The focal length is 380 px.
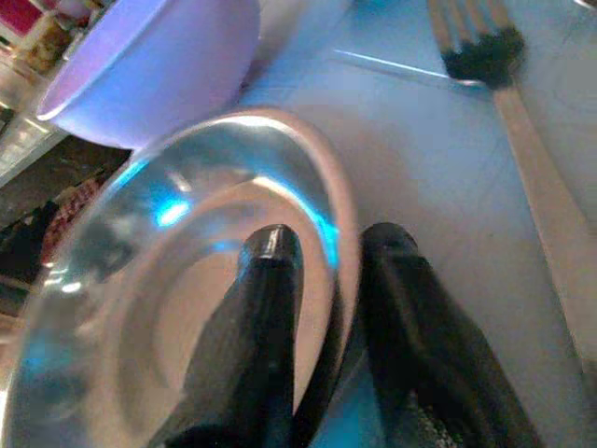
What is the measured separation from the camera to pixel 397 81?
0.15 metres

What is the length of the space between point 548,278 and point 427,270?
0.03 metres

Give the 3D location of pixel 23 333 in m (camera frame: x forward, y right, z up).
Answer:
(0.160, -0.117, -0.048)

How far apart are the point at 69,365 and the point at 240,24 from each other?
0.17 m

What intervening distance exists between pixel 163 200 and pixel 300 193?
0.245ft

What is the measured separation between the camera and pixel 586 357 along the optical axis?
7.1 cm

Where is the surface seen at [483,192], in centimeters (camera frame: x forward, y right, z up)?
(10.5, 5.2, 0.8)

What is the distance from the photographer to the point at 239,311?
6.7cm

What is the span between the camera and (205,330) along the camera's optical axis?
0.221 ft

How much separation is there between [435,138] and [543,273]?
5.5cm

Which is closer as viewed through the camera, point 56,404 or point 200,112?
point 56,404

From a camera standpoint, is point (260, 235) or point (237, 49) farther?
point (237, 49)

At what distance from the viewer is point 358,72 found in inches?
6.52

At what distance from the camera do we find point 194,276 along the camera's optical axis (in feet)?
0.55

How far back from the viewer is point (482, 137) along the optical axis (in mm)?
113

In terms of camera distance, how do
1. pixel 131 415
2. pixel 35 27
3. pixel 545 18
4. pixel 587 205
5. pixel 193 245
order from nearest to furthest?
pixel 587 205, pixel 545 18, pixel 131 415, pixel 193 245, pixel 35 27

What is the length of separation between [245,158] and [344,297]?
0.09 m

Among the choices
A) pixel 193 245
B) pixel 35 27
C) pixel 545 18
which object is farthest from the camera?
pixel 35 27

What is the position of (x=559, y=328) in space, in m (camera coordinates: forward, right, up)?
(0.079, 0.055, -0.023)

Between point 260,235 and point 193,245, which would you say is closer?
point 260,235

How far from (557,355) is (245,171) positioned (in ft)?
0.40

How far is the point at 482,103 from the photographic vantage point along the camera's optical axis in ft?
0.39

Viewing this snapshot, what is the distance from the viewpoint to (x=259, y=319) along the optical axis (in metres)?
0.07
